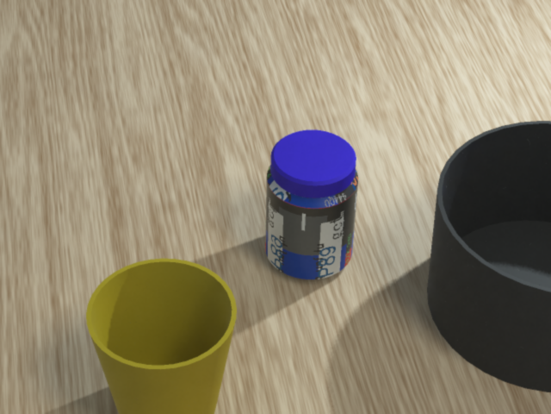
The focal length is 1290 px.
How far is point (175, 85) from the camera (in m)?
1.085
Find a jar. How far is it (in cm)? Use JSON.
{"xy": [311, 204], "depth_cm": 86.7}
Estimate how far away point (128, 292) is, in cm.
81.1
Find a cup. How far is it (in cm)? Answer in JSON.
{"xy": [163, 332], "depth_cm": 83.9}
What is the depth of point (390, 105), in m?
1.071
